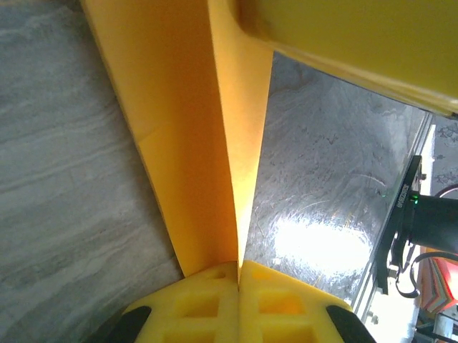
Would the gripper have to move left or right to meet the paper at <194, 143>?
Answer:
left
